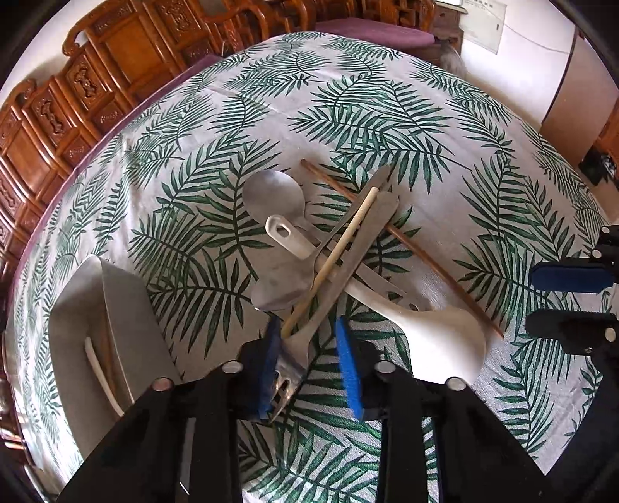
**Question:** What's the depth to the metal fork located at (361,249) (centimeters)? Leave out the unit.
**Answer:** 15.3

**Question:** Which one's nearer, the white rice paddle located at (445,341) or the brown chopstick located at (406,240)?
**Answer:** white rice paddle

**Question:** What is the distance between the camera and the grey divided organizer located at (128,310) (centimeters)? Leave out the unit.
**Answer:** 12.8

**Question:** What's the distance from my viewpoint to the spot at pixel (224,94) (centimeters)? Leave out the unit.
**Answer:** 27.1

